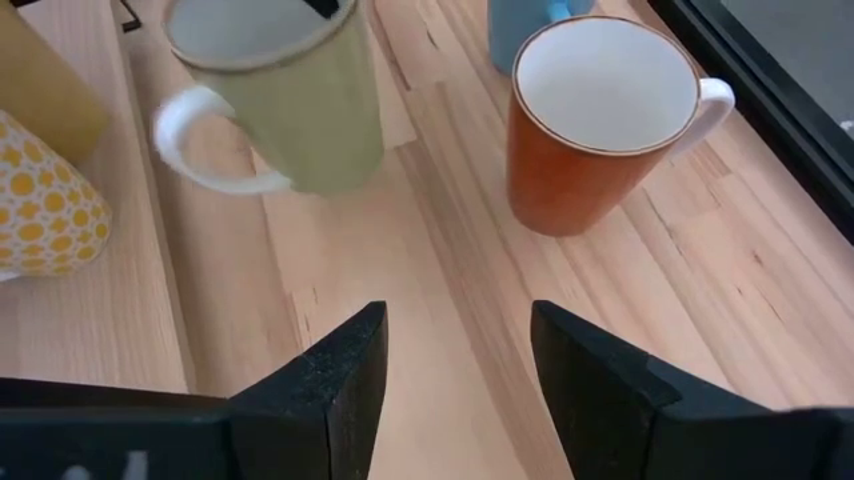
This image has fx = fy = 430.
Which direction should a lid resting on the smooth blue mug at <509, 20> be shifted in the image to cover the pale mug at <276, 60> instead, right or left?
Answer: left
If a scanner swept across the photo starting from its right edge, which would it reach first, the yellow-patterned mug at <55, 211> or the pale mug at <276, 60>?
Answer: the pale mug
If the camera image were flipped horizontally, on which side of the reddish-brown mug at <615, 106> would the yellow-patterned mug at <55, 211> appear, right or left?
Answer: right
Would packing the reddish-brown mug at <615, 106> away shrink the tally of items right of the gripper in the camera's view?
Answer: yes
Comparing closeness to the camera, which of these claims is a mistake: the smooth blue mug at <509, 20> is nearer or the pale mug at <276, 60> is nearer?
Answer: the smooth blue mug is nearer
